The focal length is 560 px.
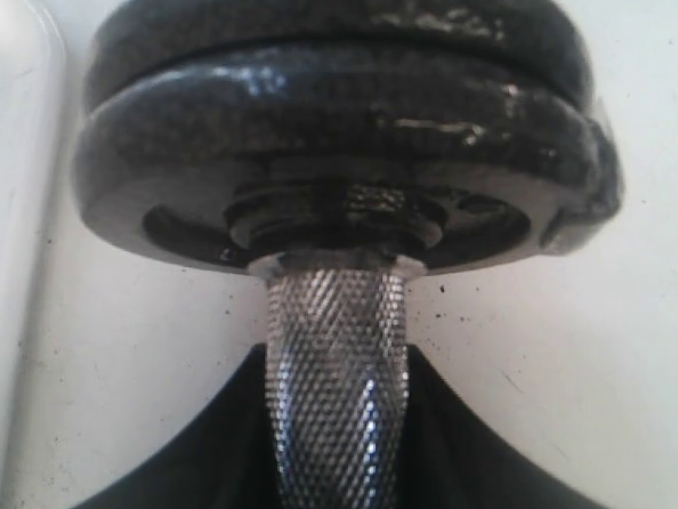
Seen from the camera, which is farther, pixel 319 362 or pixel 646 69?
pixel 646 69

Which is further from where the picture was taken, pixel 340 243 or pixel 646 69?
pixel 646 69

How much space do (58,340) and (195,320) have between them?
33mm

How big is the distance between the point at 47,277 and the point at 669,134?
0.18m

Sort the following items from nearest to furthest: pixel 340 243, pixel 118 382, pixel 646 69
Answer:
pixel 340 243, pixel 118 382, pixel 646 69

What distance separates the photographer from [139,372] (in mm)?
139

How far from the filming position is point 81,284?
14.4cm

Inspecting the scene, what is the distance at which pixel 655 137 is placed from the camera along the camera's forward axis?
0.540 feet

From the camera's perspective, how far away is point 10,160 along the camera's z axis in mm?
152

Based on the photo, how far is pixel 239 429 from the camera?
80mm

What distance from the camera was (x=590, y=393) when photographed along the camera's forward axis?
0.477 feet

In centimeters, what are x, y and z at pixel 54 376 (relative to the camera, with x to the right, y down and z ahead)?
(-6.9, 2.9, 13.8)

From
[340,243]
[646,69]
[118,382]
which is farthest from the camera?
[646,69]

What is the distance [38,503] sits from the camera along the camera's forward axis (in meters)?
0.13

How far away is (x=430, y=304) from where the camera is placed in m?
0.15

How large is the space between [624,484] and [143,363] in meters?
0.12

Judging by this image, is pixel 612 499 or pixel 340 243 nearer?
pixel 340 243

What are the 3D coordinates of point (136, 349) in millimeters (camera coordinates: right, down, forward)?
(-50, 24, 141)

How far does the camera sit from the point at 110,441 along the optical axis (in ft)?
0.44

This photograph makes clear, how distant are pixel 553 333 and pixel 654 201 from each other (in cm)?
4.9

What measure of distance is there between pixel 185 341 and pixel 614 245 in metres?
0.12

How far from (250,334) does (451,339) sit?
0.05 meters

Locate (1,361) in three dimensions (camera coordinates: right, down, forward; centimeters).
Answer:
(-8.2, 2.6, 13.7)
